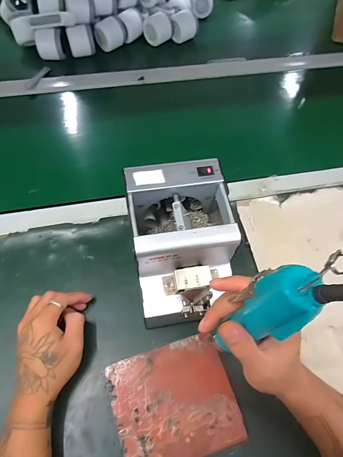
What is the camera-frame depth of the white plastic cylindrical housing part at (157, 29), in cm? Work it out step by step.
Edges: (157, 11), (157, 46)
Real size parallel to the image plane ~ 8.5 cm
Size in pixels = 46 - 11 = 35 px
Focal length ~ 290 px
Distance from the camera = focal length * real size / size in pixels = 290 * 8.5 / 35 = 70.4 cm
